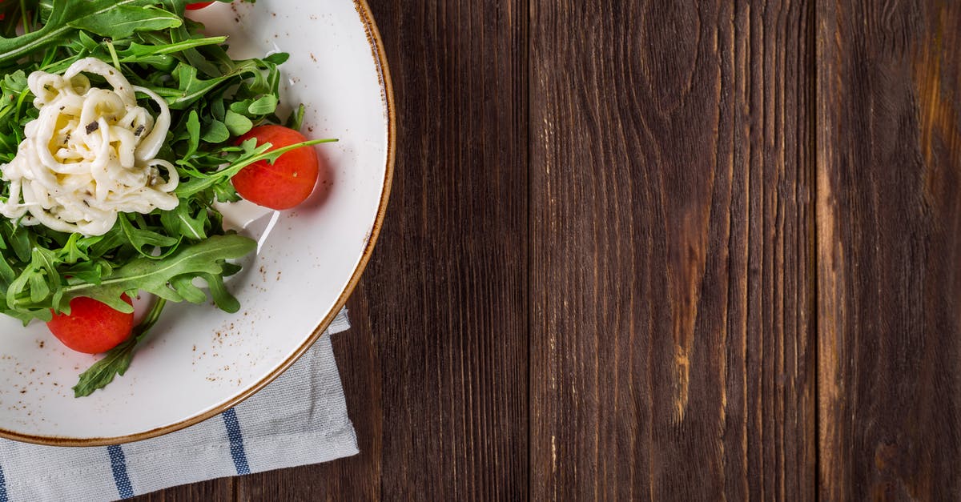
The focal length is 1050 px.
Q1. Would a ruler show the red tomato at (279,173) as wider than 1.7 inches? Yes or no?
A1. no

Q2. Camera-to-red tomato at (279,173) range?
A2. about 14.0 inches

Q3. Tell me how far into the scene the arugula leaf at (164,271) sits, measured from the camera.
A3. about 14.3 inches

